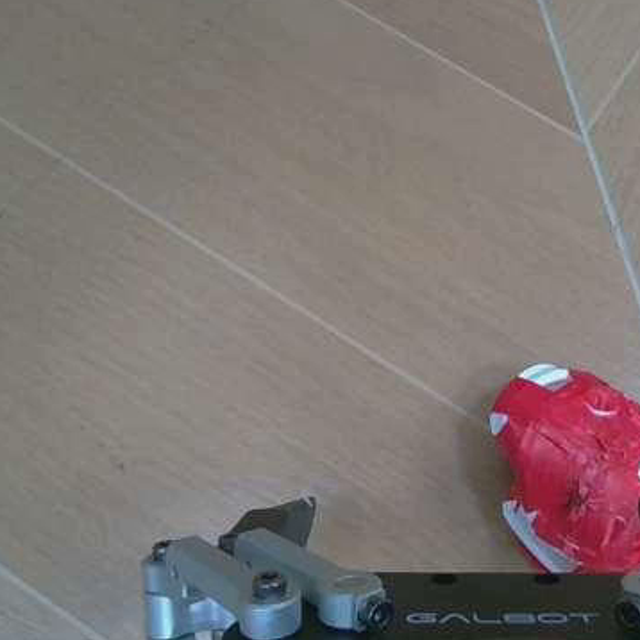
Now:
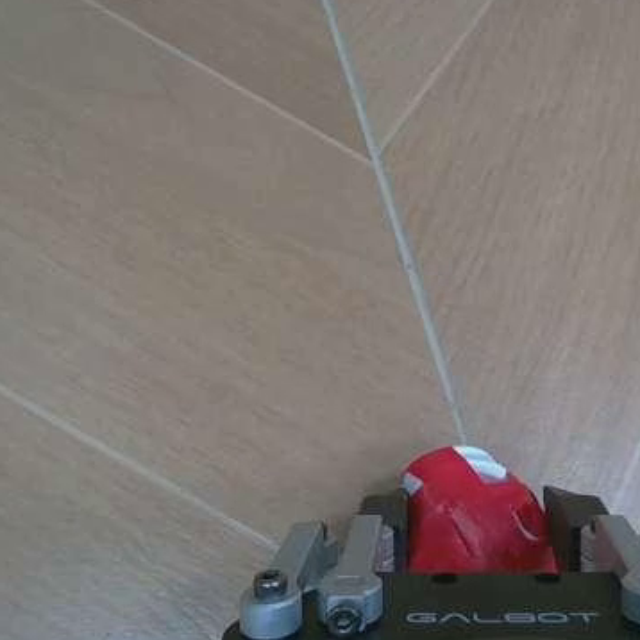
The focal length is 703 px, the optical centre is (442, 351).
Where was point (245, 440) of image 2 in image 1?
[491, 362]
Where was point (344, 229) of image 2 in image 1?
[561, 195]
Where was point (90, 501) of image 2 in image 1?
[379, 403]
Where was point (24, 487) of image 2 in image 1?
[333, 390]
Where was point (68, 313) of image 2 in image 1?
[355, 260]
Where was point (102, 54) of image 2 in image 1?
[366, 51]
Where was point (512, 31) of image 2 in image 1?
out of view
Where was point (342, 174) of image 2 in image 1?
[559, 148]
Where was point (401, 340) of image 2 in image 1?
[610, 287]
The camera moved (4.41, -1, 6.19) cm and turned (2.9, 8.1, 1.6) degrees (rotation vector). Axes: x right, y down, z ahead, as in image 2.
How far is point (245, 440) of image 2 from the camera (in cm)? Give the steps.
Match in image 1: (491, 362)
Lens distortion: small
Corrected for the turn = (491, 362) rotated by (-2.9, -8.1, -1.6) degrees = (392, 398)
Shift in x = 392 - 245 = 147 px
Pixels from centre = 392 - 442 = -50 px
Depth = (focal length · move right - pixels from centre · move ahead) / shift = (703 · 4.41 - (-50) · 6.19) / 147 = (3100.23 - (-309.5)) / 147 = 3409.73 / 147 = 23.2 cm
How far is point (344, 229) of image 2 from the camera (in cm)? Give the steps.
Match in image 1: (561, 195)
Lens distortion: small
Corrected for the turn = (561, 195) rotated by (-2.9, -8.1, -1.6) degrees = (456, 232)
Shift in x = 456 - 344 = 112 px
Pixels from centre = 456 - 442 = 14 px
Depth = (focal length · move right - pixels from centre · move ahead) / shift = (703 · 4.41 - 14 · 6.19) / 112 = (3100.23 - 86.66) / 112 = 3013.57 / 112 = 26.9 cm
